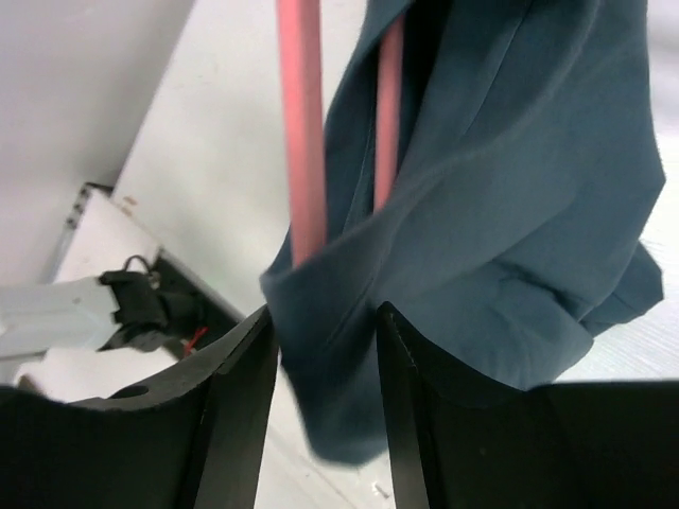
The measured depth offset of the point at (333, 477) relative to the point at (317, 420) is 13.5 in.
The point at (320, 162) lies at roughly 4.1 in from the camera.
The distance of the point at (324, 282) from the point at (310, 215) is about 0.8 in.
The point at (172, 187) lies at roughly 24.6 in from the camera.
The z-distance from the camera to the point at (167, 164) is 25.0 in.
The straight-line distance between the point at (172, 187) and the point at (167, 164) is 1.5 in.
